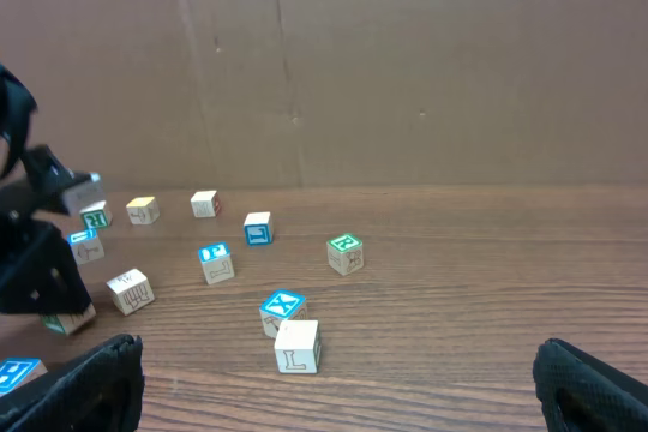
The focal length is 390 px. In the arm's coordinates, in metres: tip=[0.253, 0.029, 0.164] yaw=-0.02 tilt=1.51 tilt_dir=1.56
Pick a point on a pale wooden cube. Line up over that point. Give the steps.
Pale wooden cube: at (298, 340)
Going straight down, the gripper lands: below the picture
Offset right in the picture ≈ -0.051 m
Offset up in the picture ≈ 0.151 m
Picture right, in the arm's axes = (cos(yaw), sin(yaw)) = (cos(-0.02), sin(-0.02)) = (1.000, -0.020)
Picture up, in the arm's axes = (-sin(yaw), cos(yaw)) = (0.020, 1.000)
Move = offset right × picture right + offset up × picture up = -0.051 × (1.000, -0.020) + 0.151 × (0.020, 1.000) = (-0.048, 0.152) m
New position = tip + move = (0.253, 0.029) + (-0.048, 0.152) = (0.205, 0.181) m
Distance to move = √((-0.048)² + 0.152²) = 0.159 m
Lined up to begin with (within 0.02 m)? 0.159 ≥ 0.02, so no
